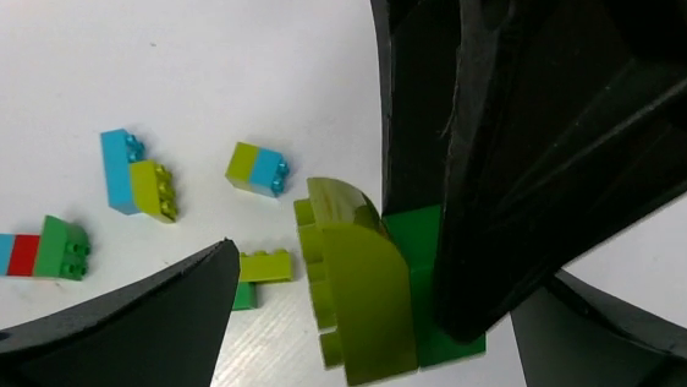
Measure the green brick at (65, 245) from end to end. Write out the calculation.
True span ≈ 4.1 cm
Edges: (58, 277), (70, 225)
Span in the image = sqrt((70 - 58)^2 + (277 - 225)^2) = 53 px
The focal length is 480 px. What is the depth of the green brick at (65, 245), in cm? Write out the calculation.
Distance = focal length * true span / span in the image = 480 * 4.1 / 53 = 37.1 cm
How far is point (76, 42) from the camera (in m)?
0.44
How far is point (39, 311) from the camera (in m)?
0.38
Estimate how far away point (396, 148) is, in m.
0.14
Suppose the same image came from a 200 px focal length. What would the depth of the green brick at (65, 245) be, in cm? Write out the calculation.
Distance = focal length * true span / span in the image = 200 * 4.1 / 53 = 15.5 cm
